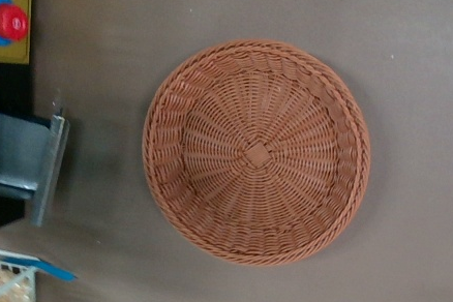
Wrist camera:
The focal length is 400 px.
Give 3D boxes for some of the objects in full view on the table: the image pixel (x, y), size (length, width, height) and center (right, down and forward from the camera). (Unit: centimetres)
- round brown wicker basket: [257, 152], [28.3, 28.2, 5.9], [3.9, 0.6, 53.6] cm

